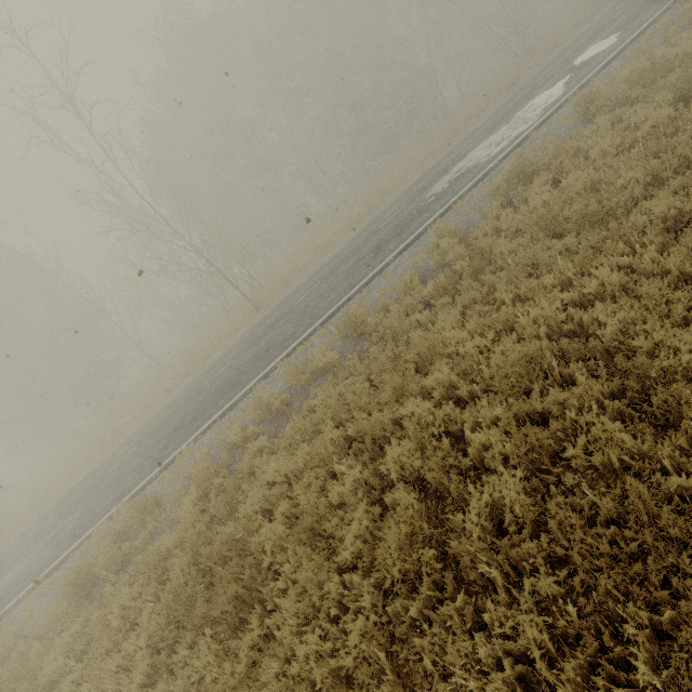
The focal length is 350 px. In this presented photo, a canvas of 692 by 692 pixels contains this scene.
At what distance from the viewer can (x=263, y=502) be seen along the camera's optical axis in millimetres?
5723

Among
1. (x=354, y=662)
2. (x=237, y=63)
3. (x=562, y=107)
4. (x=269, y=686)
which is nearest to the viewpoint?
(x=354, y=662)

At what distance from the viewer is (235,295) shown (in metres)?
30.7

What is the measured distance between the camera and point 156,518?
833 centimetres

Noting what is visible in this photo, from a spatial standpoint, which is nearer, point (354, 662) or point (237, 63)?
point (354, 662)

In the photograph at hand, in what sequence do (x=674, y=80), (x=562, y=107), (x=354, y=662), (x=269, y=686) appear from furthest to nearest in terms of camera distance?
(x=562, y=107) → (x=674, y=80) → (x=269, y=686) → (x=354, y=662)

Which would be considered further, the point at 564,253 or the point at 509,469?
the point at 564,253

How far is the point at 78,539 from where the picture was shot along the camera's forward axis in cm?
1056

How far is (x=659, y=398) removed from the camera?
3.36 m

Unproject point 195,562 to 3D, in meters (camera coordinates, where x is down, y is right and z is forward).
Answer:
(3.85, -2.68, 6.14)

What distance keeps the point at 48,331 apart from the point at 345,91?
30184 mm

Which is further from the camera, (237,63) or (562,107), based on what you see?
(237,63)

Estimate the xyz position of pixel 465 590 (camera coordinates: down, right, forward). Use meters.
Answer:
(2.44, 1.19, 3.45)

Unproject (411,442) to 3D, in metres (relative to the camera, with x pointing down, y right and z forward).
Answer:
(1.31, 0.88, 4.68)

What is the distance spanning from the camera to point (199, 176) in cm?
2797

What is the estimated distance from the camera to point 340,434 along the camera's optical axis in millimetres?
5836

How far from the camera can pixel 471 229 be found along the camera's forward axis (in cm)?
936

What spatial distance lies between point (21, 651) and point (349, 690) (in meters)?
9.36

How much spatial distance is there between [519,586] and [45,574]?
13368 mm

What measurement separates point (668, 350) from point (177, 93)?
32.6m

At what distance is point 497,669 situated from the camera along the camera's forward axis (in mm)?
2779
